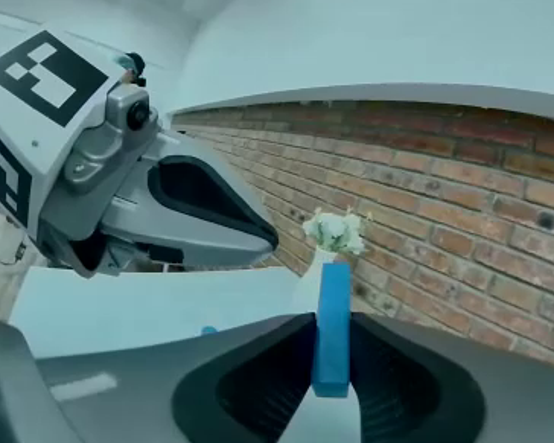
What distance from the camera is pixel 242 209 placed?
0.154 meters

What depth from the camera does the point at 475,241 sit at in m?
0.406

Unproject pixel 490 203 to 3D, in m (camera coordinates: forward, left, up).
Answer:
(0.381, -0.476, 0.036)

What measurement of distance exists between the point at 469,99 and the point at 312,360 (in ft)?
1.986

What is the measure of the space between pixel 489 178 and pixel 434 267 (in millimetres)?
257

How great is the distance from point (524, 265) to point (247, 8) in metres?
2.257

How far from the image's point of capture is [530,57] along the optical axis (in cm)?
21.1

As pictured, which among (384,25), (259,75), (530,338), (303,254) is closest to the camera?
(530,338)

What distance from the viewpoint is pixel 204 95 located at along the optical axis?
175.3cm

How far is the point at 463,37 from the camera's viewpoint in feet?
1.045

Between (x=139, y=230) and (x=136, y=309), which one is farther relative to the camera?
(x=136, y=309)

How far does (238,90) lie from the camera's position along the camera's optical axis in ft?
3.993

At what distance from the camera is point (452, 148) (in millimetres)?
457

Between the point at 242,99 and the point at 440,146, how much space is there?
1.083 m

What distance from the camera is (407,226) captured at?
551 mm

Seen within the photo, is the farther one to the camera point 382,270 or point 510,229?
point 382,270

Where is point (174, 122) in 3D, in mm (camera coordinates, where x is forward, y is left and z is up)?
(3341, 1595, 1444)

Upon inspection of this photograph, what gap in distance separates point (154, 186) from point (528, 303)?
0.643 m

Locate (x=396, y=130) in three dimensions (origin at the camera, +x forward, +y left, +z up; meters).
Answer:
(0.590, -0.343, 0.273)

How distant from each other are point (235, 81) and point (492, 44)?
4.306 ft

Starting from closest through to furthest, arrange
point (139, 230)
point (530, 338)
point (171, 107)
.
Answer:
point (139, 230), point (530, 338), point (171, 107)

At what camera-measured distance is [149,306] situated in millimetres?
504

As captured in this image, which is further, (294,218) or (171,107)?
(171,107)
